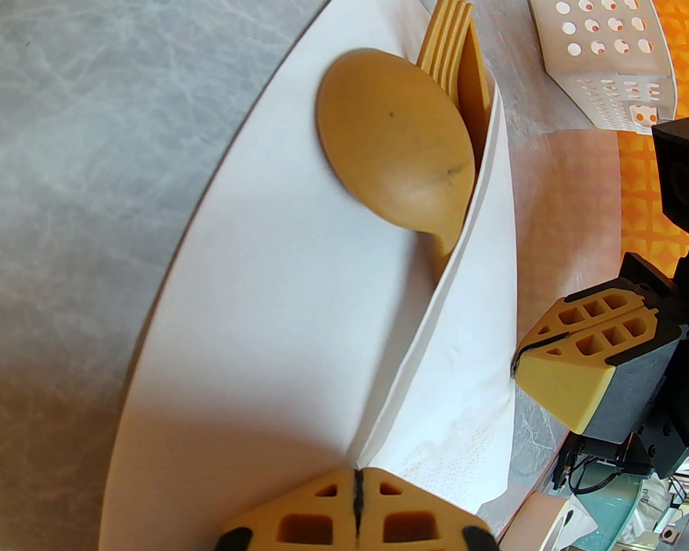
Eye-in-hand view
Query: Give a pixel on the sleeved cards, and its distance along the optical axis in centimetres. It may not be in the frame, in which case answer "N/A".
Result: N/A
Query: What distance is pixel (470, 251) from the camera at? Use centimetres. Reply in plain English.
Result: Close to 10.4 centimetres.
Query: Could you estimate how far the tan spoon located at (396, 153) is from the camera? Use centimetres. Reply in plain English. It may not be in the frame, in which case answer "N/A".
Result: Its depth is about 7.2 centimetres.
